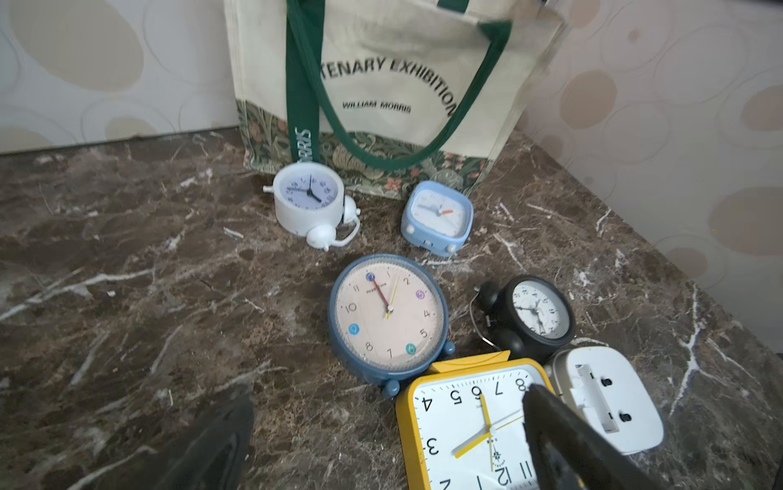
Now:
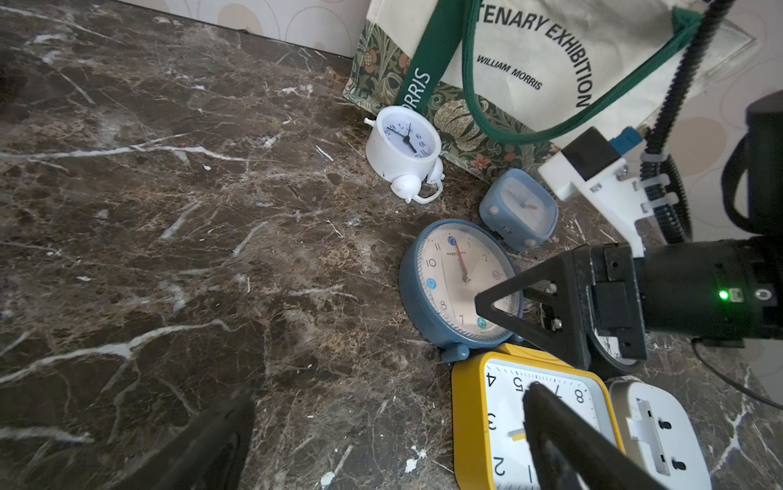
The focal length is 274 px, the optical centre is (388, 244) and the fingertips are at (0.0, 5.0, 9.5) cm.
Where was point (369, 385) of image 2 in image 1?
[312, 452]
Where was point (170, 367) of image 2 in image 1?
out of view
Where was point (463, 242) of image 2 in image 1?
[382, 274]
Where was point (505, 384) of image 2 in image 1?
[443, 401]
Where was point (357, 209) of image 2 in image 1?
[275, 277]
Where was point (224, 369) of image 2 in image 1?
out of view
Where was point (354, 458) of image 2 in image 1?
out of view
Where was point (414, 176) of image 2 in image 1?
[325, 224]
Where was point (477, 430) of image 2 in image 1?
[416, 462]
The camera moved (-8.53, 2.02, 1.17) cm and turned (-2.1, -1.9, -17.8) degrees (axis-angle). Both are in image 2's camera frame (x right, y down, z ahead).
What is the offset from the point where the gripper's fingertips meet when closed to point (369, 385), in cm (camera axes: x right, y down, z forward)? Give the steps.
Match in image 1: (312, 452)
Lens distortion: small
With the camera's turn undone = (312, 452) rotated by (2.1, 1.9, 17.8) degrees = (267, 404)
Disparity in x = 267 - 369 = -102 px
Pixels from centre = 267 - 388 = -121 px
Depth = (focal length * move right - pixels from centre * move ahead) / disparity = (274 * (-8.53) - (-121) * 1.17) / (-102) = (-2337.22 - (-141.57)) / (-102) = -2195.65 / (-102) = 21.5 cm
Right of the camera ≈ -1.4 cm
Down from the camera ≈ 10.4 cm
Offset = (right, down, depth) - fingertips = (-1.4, 10.4, 21.5) - (0.0, 5.0, 9.5) = (-1.4, 5.4, 12.0) cm
If I closed now, would that point be between the fingertips? no
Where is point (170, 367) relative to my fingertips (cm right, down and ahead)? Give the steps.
Match in image 1: out of view, so can't triangulate
Depth by eye ≈ 18.5 cm
Right of the camera ≈ -14.8 cm
Down from the camera ≈ 7.8 cm
Offset = (right, down, depth) - fingertips = (-14.8, 7.8, 18.5) - (0.0, 5.0, 9.5) = (-14.8, 2.8, 9.0) cm
If I closed now, would that point be between the fingertips? no
